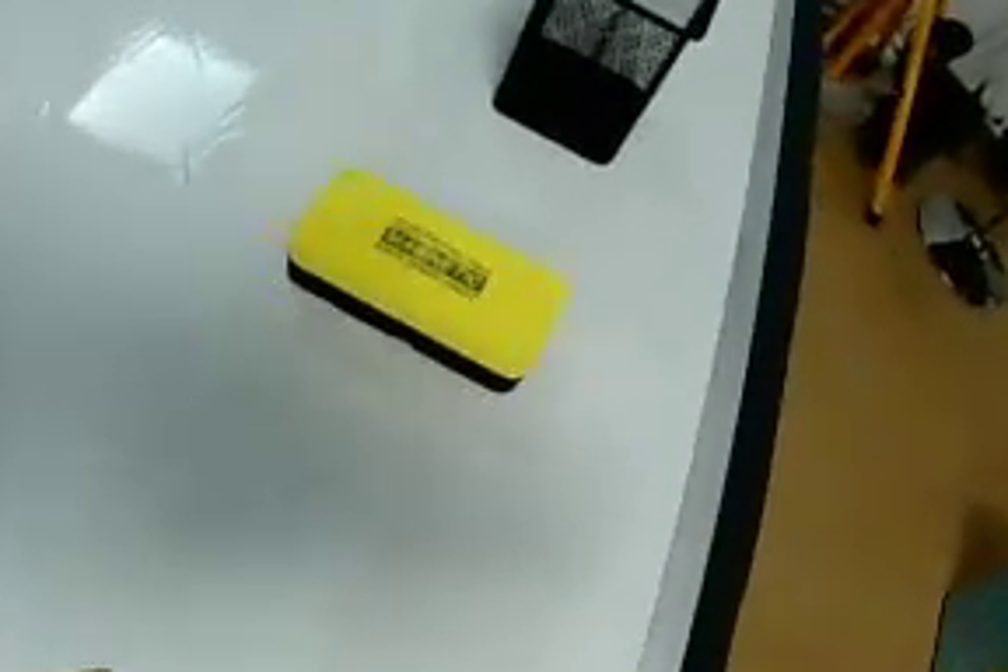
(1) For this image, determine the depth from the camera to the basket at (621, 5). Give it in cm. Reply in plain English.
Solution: Measured from the camera, the basket at (621, 5) is 29.2 cm away.
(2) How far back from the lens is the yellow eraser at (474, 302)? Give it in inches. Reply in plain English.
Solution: Along the camera's viewing axis, the yellow eraser at (474, 302) is 11.3 in out.
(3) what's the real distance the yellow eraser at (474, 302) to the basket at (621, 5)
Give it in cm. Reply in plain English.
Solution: The vector from the yellow eraser at (474, 302) to the basket at (621, 5) has a length of 14.6 cm.
